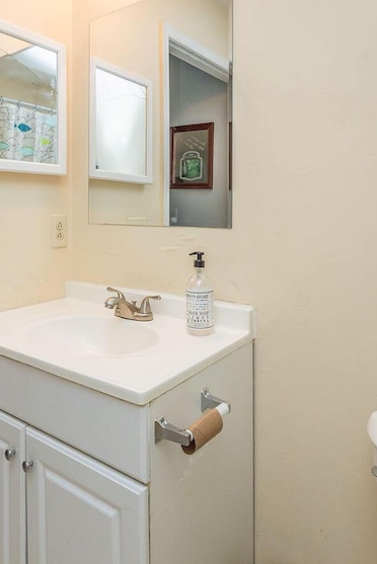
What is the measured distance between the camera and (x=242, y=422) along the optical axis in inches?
44.3

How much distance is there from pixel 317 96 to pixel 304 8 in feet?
0.69

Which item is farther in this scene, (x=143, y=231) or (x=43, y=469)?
(x=143, y=231)

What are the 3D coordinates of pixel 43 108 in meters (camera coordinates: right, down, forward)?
(-0.47, -0.55, 1.51)

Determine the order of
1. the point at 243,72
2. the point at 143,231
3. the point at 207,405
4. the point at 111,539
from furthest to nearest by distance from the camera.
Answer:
the point at 143,231, the point at 243,72, the point at 207,405, the point at 111,539

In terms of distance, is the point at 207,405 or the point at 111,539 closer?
the point at 111,539

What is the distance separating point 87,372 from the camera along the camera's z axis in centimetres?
89

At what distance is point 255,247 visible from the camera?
1183mm

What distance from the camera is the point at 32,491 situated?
994mm

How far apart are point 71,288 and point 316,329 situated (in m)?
0.92

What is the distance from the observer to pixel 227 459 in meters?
1.06

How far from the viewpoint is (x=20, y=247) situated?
4.85 feet

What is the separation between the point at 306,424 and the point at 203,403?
0.31 metres

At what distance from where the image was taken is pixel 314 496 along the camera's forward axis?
1.09 meters

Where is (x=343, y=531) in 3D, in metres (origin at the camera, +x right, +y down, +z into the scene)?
(0.38, 0.62, 1.04)

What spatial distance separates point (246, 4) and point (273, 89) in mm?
240

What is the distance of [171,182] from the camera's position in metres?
1.35

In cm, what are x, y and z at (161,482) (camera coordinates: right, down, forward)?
(-5, 39, 82)

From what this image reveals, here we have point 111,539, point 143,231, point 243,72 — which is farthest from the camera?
point 143,231

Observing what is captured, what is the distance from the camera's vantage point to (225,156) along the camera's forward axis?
124 cm

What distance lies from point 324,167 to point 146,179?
575 millimetres

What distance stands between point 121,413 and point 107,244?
816mm

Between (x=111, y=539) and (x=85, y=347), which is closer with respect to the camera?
(x=111, y=539)
